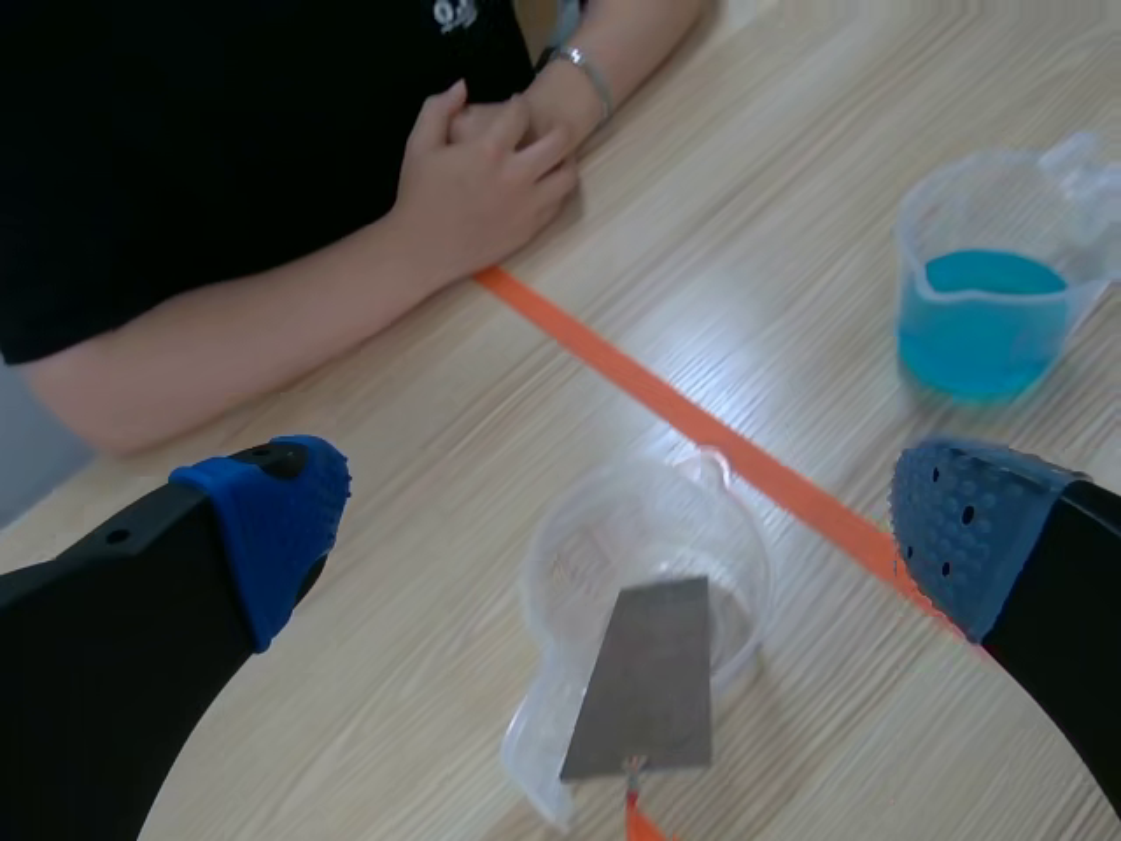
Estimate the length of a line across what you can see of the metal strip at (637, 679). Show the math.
Actual size ≈ 4.4 cm
Edge pixels: (588, 680), (709, 678)
Apparent size = √((709 − 588)² + (680 − 678)²) = 121 px
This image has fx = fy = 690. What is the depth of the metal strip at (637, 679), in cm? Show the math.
Depth = focal length × actual size ÷ apparent size = 690 × 4.4 ÷ 121 = 25.1 cm
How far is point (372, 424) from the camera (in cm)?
44.8
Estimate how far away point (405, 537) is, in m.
0.40
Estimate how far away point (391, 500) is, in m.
0.41
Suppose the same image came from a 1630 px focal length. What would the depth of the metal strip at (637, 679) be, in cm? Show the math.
Depth = focal length × actual size ÷ apparent size = 1630 × 4.4 ÷ 121 = 59.3 cm
